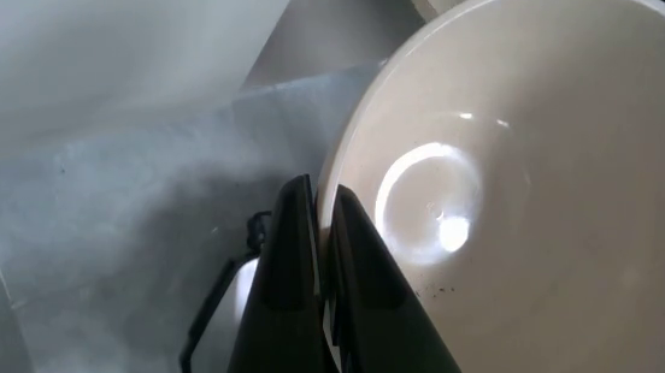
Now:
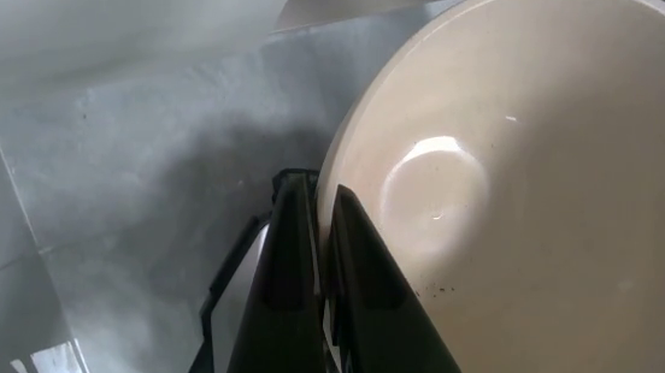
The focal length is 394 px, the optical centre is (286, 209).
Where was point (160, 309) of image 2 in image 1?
[137, 361]
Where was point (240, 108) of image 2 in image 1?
[214, 159]
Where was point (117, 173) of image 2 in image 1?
[94, 225]
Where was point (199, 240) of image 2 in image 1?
[176, 287]
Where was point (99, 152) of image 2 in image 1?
[76, 204]
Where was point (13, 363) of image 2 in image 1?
out of view
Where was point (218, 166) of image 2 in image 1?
[194, 214]
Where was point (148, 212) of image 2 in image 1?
[125, 262]
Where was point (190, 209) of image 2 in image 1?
[167, 257]
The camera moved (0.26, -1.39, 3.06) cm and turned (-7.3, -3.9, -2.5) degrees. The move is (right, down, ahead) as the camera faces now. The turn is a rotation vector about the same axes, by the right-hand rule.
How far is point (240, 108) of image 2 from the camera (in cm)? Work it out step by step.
Same point in image 1: (214, 159)
Lens distortion: small
Without the rotation = (214, 159) rotated by (7.3, 3.9, 2.5) degrees = (243, 105)
Parallax in x = 243 - 240 = 3 px, too small to triangulate
Depth by eye ≈ 69.0 cm
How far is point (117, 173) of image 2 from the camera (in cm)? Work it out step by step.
Same point in image 1: (94, 225)
Lens distortion: small
Without the rotation = (94, 225) rotated by (7.3, 3.9, 2.5) degrees = (126, 167)
Parallax in x = 126 - 117 = 9 px, too small to triangulate
Depth by eye ≈ 66.2 cm
